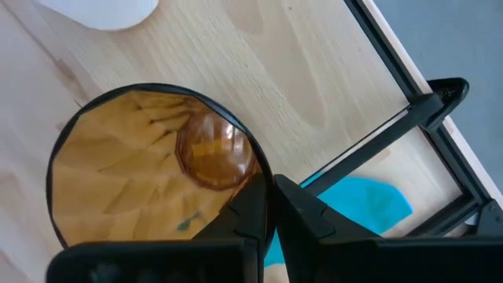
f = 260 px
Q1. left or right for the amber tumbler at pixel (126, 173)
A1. Should be left.

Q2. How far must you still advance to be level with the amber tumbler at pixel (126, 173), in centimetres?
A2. 0.5 centimetres in the pointing direction.

